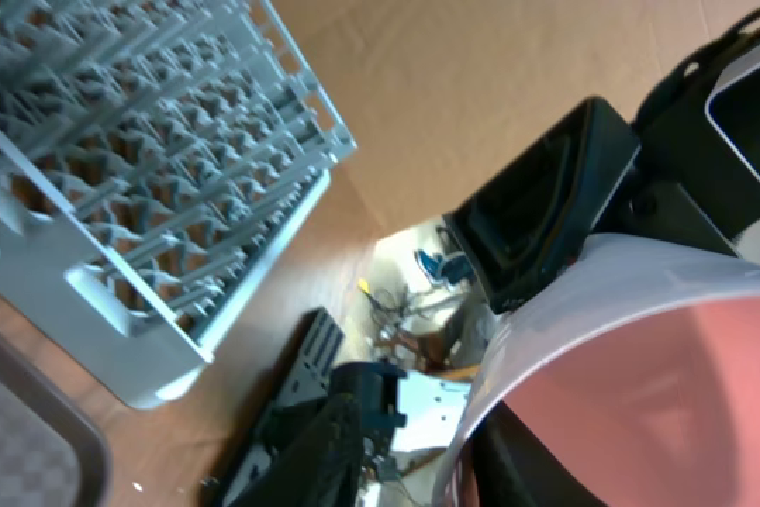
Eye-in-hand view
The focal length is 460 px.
In which direction and by how much should the end effector translate sideways to align with the brown serving tray seen at (33,451) (m)?
Answer:
left 0.256 m
What is the projected distance from the fingertips to the brown serving tray seen at (33,451) along the approach direction (m)?
Answer:
0.146 m
In the hand cam, gripper up or down to aim squarely at the brown serving tray seen at (33,451)?
Answer:
down
